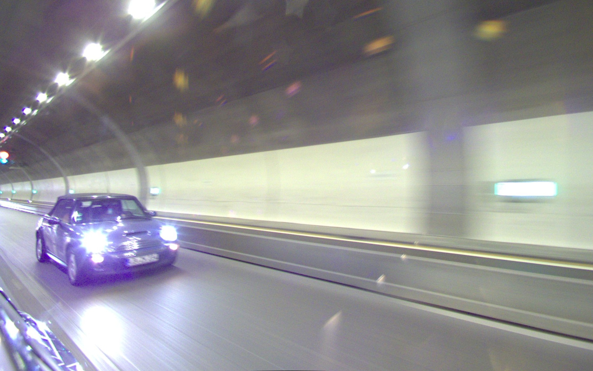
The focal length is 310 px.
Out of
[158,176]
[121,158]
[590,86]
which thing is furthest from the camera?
[121,158]

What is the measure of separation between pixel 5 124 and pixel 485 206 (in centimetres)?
3810

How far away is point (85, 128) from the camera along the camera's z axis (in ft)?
74.1

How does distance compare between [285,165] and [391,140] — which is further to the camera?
[285,165]

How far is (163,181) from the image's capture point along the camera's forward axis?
19.9 metres

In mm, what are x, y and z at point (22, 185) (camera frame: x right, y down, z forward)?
(-46805, 131, 53513)

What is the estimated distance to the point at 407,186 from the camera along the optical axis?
31.1ft

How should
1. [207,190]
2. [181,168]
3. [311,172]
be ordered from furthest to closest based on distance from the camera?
[181,168] → [207,190] → [311,172]

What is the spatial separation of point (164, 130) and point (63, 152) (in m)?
19.4

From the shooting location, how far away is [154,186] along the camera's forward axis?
68.4 ft

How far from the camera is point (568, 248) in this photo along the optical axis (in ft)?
21.6

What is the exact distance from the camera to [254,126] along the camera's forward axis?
13033mm

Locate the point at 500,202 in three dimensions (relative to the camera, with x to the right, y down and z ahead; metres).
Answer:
(5.33, 0.46, 7.88)

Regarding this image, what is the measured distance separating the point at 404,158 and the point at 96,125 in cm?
2097

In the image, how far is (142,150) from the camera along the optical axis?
20.3 meters

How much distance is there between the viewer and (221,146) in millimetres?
15054

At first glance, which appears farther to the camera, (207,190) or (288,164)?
(207,190)

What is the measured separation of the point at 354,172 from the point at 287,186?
3.19 m

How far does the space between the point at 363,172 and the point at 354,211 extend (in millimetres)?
1329

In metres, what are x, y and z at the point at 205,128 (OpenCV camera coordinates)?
(-4.22, -2.64, 15.01)

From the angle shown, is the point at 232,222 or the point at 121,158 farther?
the point at 121,158

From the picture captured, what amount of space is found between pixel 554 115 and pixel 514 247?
3090mm

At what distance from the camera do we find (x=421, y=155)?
915 cm
